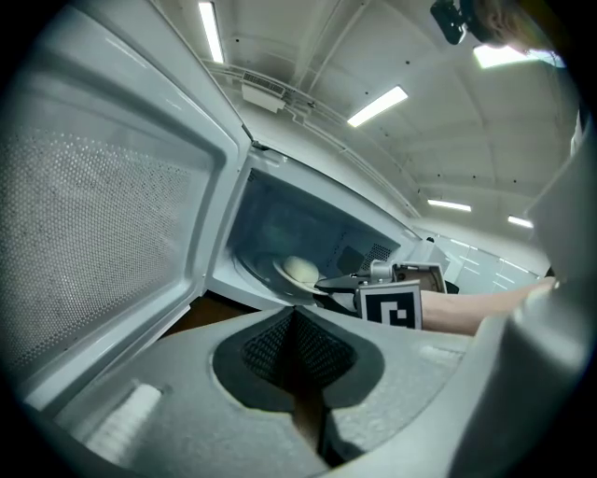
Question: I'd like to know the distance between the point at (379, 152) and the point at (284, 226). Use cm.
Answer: Estimated: 397.7 cm.

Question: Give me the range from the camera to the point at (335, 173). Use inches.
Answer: I'd say 132.2 in.

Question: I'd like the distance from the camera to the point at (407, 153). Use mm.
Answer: The depth is 2890 mm.

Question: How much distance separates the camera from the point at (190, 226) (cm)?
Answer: The point at (190, 226) sits about 13.1 cm away.

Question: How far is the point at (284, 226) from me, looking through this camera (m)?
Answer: About 0.468 m from the camera.

